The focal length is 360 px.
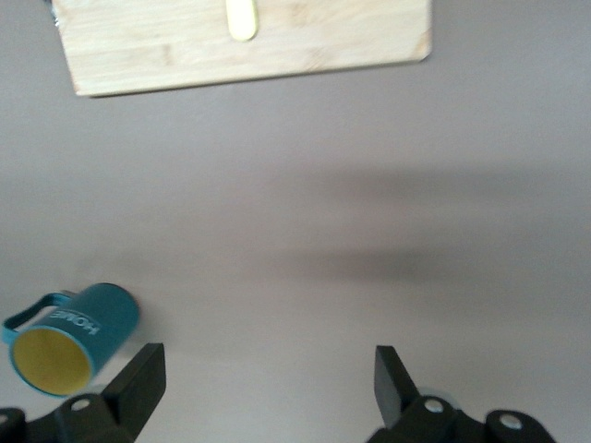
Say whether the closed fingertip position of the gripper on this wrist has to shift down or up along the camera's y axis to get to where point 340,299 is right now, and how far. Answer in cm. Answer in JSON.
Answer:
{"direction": "down", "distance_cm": 2.6}

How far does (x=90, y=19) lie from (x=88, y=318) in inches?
11.17

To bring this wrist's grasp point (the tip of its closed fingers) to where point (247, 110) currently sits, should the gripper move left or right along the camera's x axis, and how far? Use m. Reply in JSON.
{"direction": "left", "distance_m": 0.039}

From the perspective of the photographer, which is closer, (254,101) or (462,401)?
(254,101)

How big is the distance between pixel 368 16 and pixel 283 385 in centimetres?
40.9

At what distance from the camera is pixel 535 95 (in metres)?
0.325

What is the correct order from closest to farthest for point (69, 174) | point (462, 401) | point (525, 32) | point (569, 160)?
point (525, 32) → point (569, 160) → point (69, 174) → point (462, 401)

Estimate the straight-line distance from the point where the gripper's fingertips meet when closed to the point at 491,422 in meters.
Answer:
0.093

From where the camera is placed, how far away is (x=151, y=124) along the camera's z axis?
361 mm

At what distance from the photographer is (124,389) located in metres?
0.115

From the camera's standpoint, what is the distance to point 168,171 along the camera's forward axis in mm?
373

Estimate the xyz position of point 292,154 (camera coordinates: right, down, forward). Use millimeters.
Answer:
(-6, -68, 358)

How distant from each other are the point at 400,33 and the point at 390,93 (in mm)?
51

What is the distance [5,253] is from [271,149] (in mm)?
343

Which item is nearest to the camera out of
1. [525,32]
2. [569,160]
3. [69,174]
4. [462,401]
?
[525,32]

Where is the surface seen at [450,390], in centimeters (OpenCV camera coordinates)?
(18.1, 20.0, 42.1)

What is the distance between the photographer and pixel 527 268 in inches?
14.62

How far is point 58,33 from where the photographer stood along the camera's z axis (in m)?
0.344

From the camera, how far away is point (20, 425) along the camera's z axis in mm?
100

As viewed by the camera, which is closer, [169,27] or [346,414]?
[169,27]

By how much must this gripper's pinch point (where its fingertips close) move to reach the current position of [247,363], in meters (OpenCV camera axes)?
(-0.050, 0.111, 0.270)

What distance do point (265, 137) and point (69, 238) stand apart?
25.6cm

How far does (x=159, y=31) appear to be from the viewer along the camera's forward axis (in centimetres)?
31.9

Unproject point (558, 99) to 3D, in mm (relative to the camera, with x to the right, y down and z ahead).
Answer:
(239, -114, 324)

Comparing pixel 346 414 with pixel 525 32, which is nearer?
pixel 525 32

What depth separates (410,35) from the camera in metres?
0.307

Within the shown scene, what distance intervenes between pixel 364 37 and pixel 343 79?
0.040 meters
